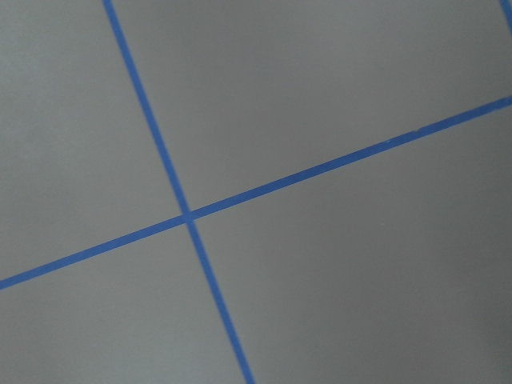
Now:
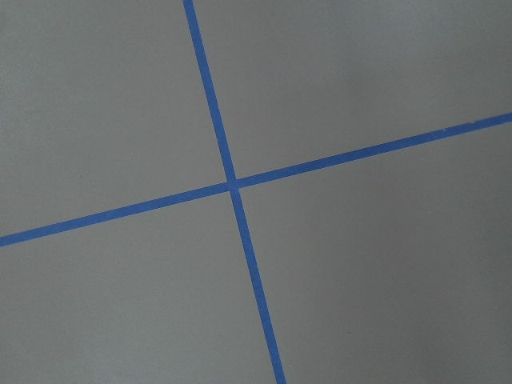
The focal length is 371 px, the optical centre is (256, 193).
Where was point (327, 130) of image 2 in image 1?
[273, 154]
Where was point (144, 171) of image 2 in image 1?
[104, 213]
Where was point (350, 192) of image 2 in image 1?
[302, 211]
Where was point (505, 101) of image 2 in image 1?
[448, 104]
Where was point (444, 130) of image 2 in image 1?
[389, 140]
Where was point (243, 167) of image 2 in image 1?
[196, 198]
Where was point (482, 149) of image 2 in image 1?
[429, 155]
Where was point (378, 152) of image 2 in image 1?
[326, 170]
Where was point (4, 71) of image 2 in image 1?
out of view
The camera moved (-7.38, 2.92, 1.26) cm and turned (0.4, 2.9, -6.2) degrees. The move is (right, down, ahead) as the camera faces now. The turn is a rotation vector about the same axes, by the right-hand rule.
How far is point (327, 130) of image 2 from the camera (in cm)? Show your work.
Match in image 1: (273, 154)
Lens distortion: small
Corrected for the turn = (273, 154) rotated by (-0.4, -2.9, 6.2) degrees = (258, 158)
Parallax in x = 258 − 327 = -69 px
Pixels from centre = 258 − 256 = 2 px
Depth = (focal length × move right − pixels from centre × move ahead) ÷ parallax = (371 × (-7.38) − 2 × 1.26) ÷ (-69) = (-2737.98 − 2.52) ÷ (-69) = -2740.5 ÷ (-69) = 39.7 cm
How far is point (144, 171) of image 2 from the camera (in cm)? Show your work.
Match in image 1: (104, 213)
Lens distortion: small
Corrected for the turn = (104, 213) rotated by (-0.4, -2.9, 6.2) degrees = (80, 198)
Parallax in x = 80 − 144 = -64 px
Pixels from centre = 80 − 256 = -176 px
Depth = (focal length × move right − pixels from centre × move ahead) ÷ parallax = (371 × (-7.38) − (-176) × 1.26) ÷ (-64) = (-2737.98 − (-221.76)) ÷ (-64) = -2516.22 ÷ (-64) = 39.3 cm
